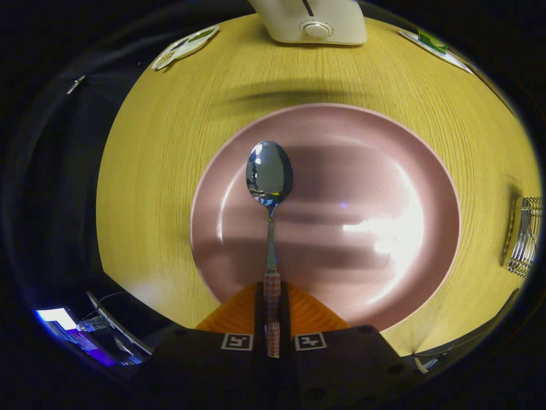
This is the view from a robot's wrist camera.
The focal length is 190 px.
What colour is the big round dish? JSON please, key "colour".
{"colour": "pink"}
depth from camera for the spoon at (269, 176)
(Unit: centimetres) Leave out the unit.
14.8
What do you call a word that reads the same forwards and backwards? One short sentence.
It's called a palindrome.
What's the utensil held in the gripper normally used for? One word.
Eating
Point (278, 73) or point (384, 206), which one's closer?
point (384, 206)
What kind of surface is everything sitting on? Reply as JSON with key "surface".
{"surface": "light wood-grain tabletop"}
